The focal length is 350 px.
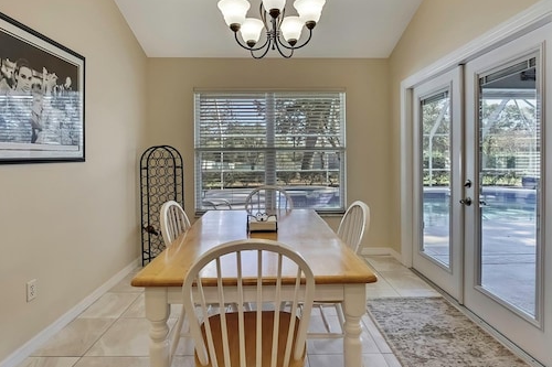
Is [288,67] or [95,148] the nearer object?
[95,148]

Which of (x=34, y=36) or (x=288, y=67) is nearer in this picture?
(x=34, y=36)

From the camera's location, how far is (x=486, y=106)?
2.38m

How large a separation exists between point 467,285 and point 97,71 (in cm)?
340

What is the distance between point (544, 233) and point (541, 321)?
485 millimetres

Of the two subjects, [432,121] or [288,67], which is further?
[288,67]

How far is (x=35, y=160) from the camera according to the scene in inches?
84.7

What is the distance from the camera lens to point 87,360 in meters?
2.04

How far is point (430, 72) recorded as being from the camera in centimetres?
297

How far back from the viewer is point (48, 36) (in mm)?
2254

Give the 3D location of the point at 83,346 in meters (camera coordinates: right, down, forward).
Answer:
(-1.19, 1.00, 2.19)

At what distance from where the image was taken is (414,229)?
140 inches

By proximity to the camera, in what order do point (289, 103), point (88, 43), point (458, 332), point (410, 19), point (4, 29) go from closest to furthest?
1. point (4, 29)
2. point (458, 332)
3. point (88, 43)
4. point (410, 19)
5. point (289, 103)

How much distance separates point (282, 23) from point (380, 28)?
5.47 feet

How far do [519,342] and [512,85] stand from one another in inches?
61.0

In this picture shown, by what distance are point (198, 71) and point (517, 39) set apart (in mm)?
2998

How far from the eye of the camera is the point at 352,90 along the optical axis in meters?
3.94

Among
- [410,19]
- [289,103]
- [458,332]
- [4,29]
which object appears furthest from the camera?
[289,103]

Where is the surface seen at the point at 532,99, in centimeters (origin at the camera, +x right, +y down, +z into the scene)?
(148, -49, 198)

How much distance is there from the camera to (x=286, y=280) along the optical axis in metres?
1.33

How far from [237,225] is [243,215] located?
1.26ft

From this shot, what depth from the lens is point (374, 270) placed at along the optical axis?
11.6 feet

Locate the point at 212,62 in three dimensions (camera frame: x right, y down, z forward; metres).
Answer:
(-0.72, -1.37, 3.87)
